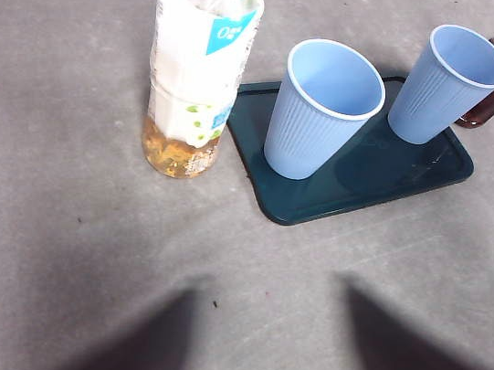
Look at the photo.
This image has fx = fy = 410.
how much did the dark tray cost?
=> can't tell from a photo
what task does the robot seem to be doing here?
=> it looks like it's handling or arranging cups and a bottle around a tray, though the exact goal isn't clear.
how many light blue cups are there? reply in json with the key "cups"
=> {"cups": 2}
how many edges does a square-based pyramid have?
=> eight edges
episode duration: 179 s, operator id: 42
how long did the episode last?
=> the episode lasted 179 seconds.
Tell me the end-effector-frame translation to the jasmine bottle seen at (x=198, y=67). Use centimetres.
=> Move the gripper 4.7 cm to the left, 5.0 cm up and 16.1 cm forward.
